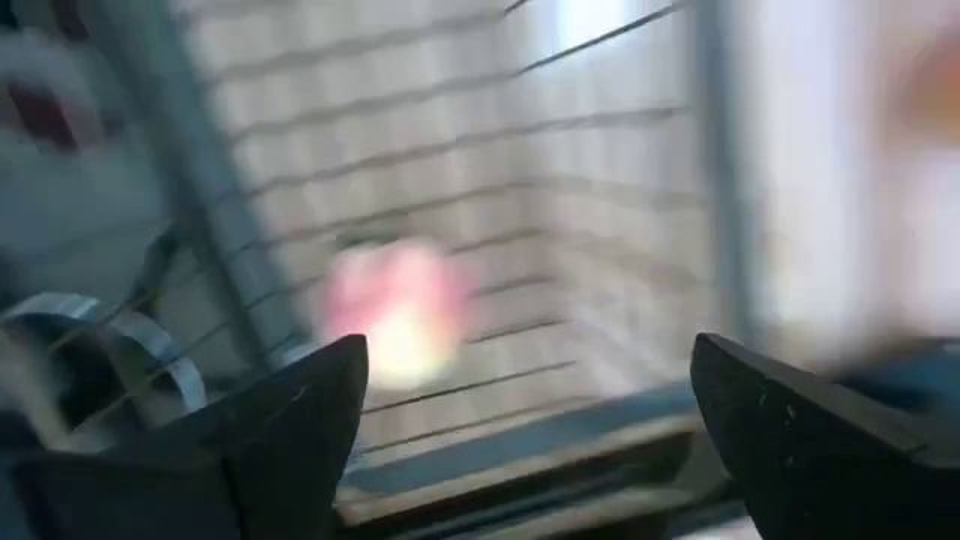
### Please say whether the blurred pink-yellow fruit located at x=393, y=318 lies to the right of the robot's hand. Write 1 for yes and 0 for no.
0

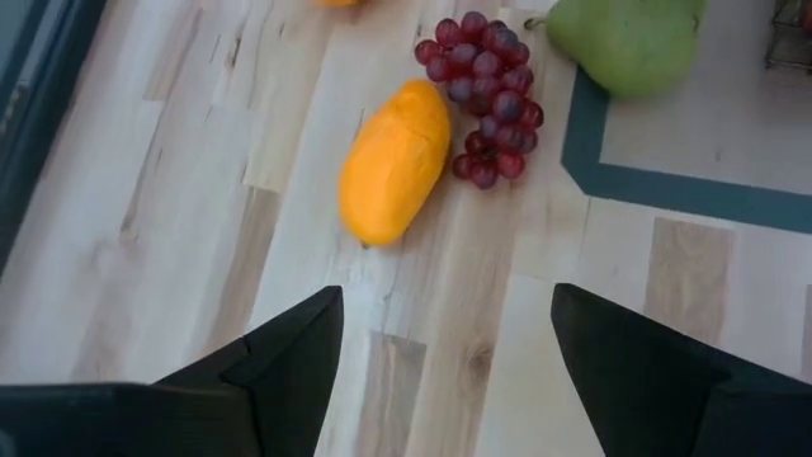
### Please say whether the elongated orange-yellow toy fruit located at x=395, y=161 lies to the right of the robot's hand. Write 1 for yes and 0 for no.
0

